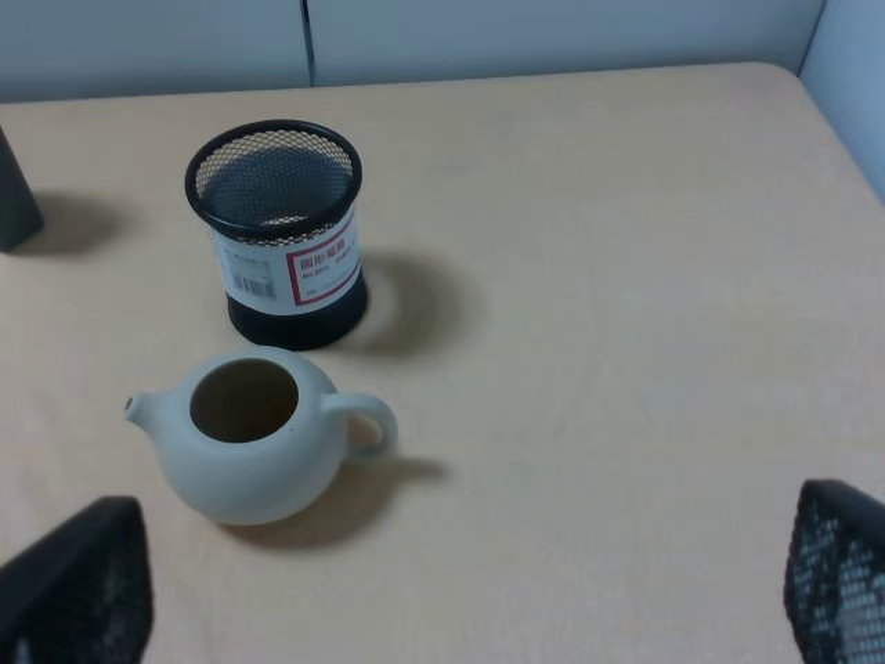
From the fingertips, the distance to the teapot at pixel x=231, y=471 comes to 269mm.
